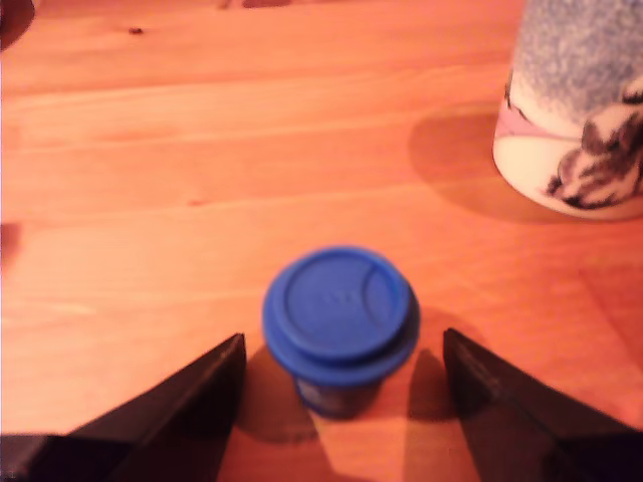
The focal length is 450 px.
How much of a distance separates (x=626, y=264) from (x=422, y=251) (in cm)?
7.2

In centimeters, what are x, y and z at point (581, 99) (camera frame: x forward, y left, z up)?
(14.6, -8.2, 4.6)

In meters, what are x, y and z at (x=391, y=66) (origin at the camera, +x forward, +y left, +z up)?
(0.257, -0.038, 0.101)

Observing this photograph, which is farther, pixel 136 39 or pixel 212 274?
pixel 136 39

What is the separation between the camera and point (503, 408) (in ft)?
0.29

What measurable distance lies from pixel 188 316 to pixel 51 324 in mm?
44

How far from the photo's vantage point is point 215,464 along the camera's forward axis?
0.342 feet

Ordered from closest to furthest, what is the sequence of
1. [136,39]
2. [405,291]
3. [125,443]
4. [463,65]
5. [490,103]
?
[125,443] < [405,291] < [490,103] < [463,65] < [136,39]

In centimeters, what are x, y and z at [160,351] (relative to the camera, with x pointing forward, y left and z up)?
(14.1, 5.1, -3.3)

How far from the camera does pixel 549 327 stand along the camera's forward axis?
5.76 inches

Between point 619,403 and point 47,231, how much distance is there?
0.663 feet

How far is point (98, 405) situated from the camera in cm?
13.1

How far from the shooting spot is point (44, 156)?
0.20 metres

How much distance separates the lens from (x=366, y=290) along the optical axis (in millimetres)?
105

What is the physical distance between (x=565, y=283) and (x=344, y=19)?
0.22 meters

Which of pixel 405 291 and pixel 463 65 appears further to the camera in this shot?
pixel 463 65

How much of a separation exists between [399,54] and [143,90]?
145 millimetres

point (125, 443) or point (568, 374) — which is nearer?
point (125, 443)

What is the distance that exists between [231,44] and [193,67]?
32 mm

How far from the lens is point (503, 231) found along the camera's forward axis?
0.17 m

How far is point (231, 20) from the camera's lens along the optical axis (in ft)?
0.97

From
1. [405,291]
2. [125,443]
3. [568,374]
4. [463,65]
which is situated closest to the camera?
[125,443]

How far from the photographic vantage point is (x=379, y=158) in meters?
0.20
